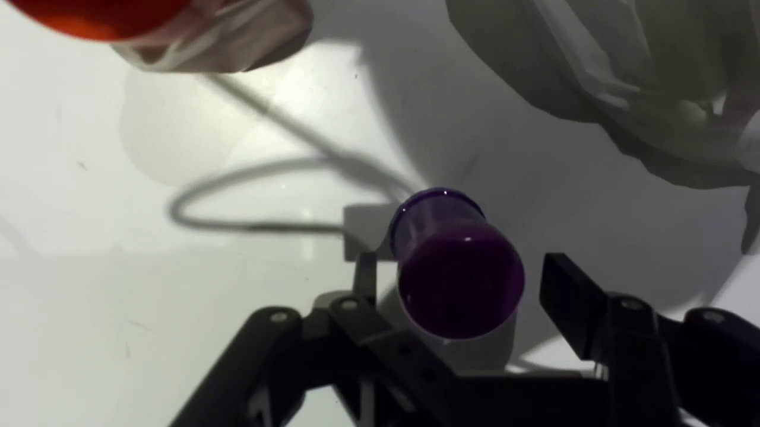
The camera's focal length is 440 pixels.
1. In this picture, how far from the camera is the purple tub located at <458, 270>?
Roughly 0.147 m.
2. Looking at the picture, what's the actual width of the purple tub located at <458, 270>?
Roughly 0.041 m.
